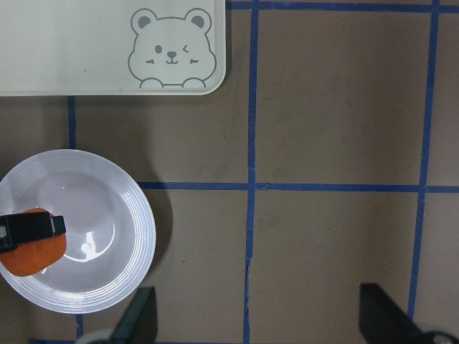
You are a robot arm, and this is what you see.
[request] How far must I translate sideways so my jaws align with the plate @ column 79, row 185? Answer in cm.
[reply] That's 21.8 cm to the left.
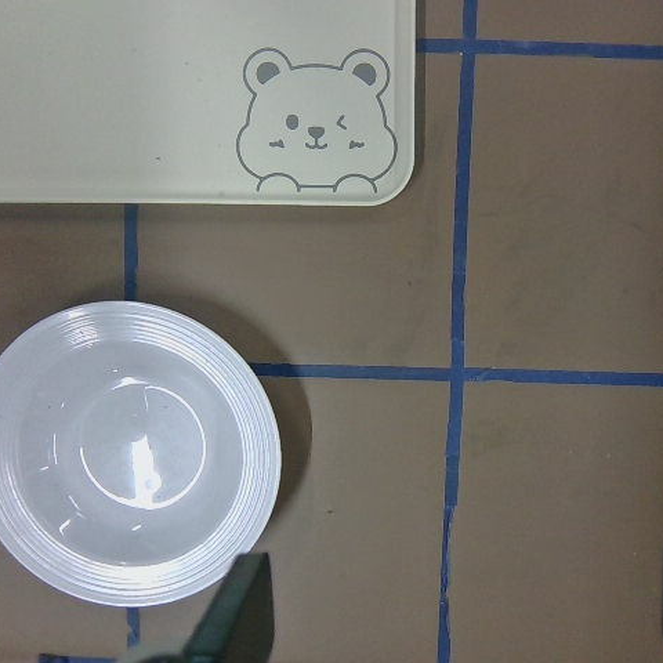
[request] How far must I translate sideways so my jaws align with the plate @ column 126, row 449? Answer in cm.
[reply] That's 23.2 cm to the left.
